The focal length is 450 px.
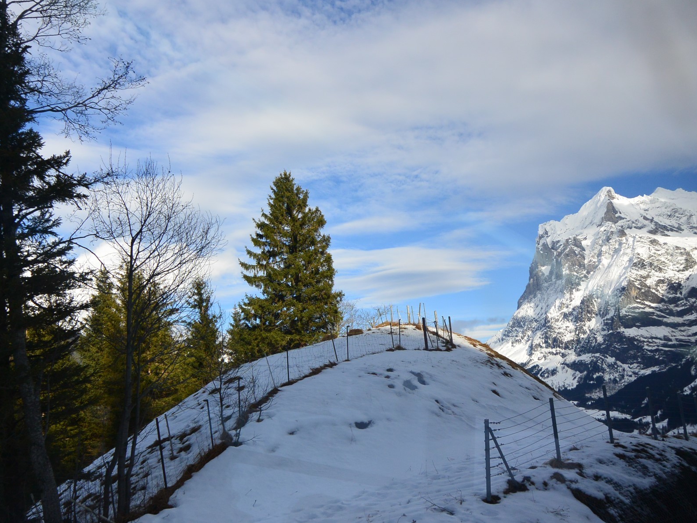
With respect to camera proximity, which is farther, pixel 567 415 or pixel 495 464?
pixel 567 415

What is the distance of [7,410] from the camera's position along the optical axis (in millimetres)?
10298

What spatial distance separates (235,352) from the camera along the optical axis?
25798 millimetres

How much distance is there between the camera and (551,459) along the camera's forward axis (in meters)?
9.84

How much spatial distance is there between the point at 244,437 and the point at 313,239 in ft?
60.7

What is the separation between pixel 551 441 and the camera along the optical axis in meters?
13.7

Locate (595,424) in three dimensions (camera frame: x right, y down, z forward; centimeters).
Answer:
(1051, 696, 1913)

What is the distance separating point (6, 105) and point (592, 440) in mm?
18108

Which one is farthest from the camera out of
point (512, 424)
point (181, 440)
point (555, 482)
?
point (512, 424)

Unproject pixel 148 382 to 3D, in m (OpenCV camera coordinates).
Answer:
(-7.22, 4.38, 16.13)

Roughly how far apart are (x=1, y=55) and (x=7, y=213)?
3.79 m

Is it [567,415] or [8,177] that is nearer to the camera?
[8,177]

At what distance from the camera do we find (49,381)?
9.45 metres

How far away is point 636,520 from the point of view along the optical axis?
7.73 meters

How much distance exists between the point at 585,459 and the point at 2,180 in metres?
14.3

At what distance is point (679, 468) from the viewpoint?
31.2 feet

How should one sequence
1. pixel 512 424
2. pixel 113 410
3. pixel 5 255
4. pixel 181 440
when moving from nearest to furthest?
pixel 5 255, pixel 181 440, pixel 512 424, pixel 113 410

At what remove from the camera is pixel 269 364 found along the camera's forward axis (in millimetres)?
20964

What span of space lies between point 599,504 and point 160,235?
10.6m

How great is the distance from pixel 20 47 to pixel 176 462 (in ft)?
38.5

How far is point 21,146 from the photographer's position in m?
10.6

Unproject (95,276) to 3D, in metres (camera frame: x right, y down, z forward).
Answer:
(-6.13, 0.38, 10.87)

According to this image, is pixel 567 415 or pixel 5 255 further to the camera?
pixel 567 415
